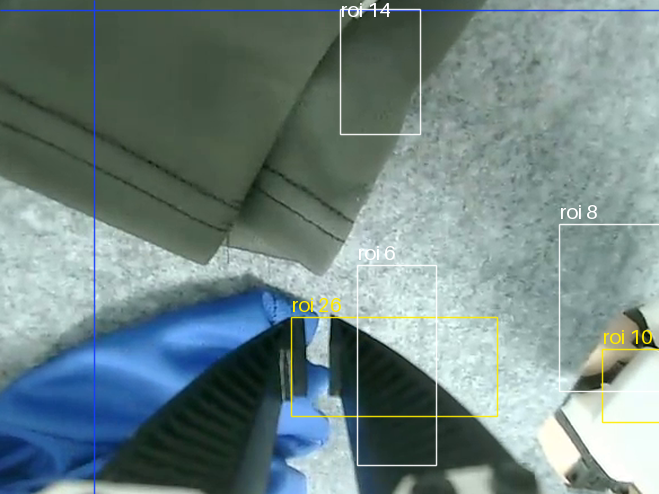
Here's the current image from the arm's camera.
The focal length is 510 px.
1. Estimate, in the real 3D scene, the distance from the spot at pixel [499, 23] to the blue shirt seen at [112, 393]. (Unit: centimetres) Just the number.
15.4
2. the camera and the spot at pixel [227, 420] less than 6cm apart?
no
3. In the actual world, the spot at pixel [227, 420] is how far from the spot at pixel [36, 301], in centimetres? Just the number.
8.6
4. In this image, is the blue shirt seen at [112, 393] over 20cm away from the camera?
no
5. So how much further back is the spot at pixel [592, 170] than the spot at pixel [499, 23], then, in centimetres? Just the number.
3.0
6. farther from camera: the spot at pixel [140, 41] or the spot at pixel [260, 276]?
spot at pixel [260, 276]
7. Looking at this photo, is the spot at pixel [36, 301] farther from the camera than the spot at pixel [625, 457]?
no
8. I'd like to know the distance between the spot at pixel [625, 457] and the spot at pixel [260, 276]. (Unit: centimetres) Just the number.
15.5
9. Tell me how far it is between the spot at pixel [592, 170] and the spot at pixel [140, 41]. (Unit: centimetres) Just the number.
14.4
